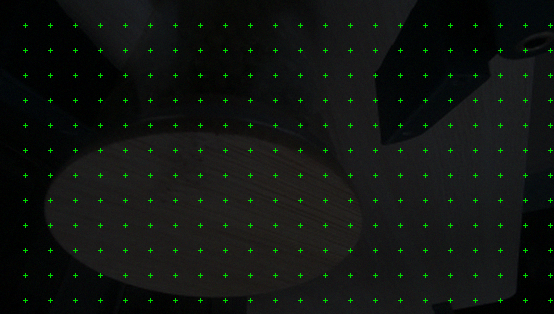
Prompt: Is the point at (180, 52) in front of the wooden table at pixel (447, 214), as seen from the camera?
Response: yes

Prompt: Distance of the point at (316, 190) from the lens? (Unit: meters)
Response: 0.090

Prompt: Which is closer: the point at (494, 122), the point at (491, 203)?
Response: point at (494, 122)

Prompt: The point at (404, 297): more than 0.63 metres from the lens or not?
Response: no

